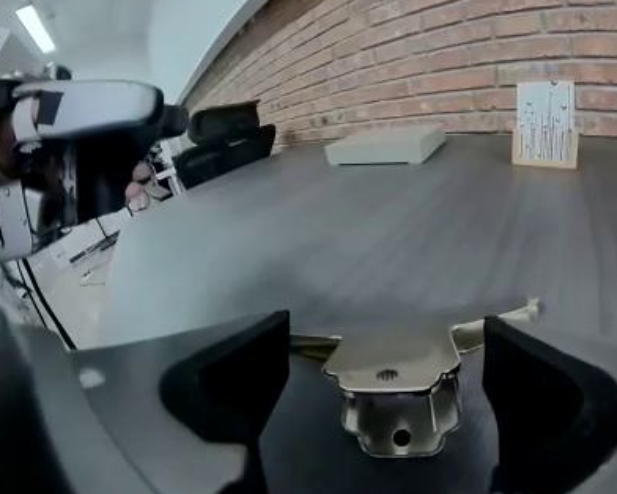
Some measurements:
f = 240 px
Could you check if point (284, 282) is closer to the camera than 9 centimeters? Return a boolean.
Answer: False
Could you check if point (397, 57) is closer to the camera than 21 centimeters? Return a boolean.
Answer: False
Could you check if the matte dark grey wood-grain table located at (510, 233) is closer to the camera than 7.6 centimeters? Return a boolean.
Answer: False
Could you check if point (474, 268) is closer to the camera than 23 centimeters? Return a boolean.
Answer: True
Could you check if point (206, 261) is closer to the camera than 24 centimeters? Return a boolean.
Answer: False
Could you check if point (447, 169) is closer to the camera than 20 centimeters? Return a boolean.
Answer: False
